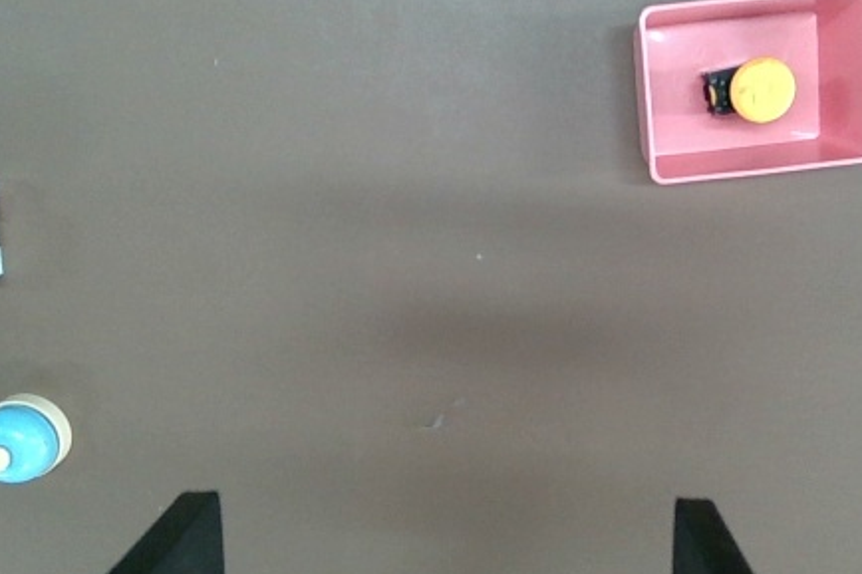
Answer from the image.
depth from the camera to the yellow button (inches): 18
